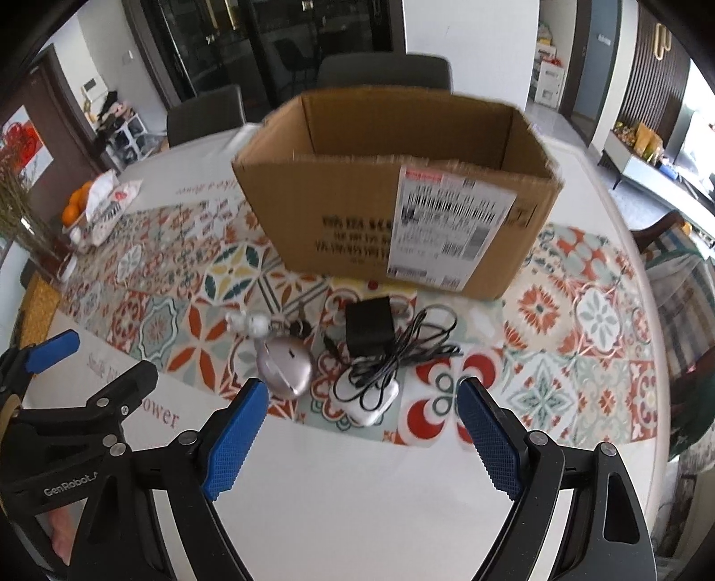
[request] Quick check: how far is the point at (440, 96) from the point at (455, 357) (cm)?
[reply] 26 cm.
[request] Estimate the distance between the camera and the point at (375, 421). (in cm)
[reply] 22 cm.
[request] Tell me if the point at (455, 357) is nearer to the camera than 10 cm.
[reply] No.
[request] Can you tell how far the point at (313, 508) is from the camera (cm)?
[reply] 19 cm.
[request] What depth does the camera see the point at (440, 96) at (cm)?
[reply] 20 cm.
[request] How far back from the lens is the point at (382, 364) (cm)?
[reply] 20 cm.
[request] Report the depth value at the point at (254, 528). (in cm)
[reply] 18 cm.
